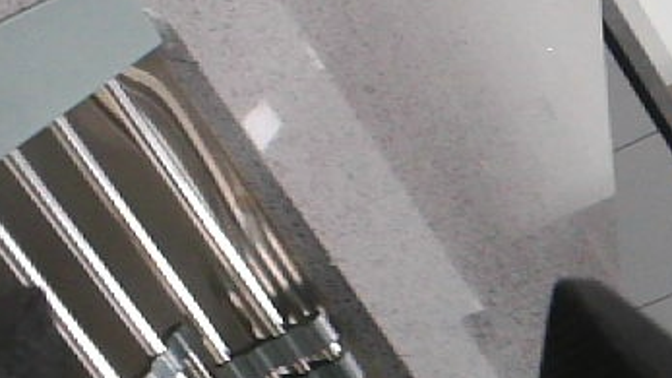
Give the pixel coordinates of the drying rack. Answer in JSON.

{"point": [192, 287]}

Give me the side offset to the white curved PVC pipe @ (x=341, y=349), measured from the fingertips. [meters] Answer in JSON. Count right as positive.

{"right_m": null}

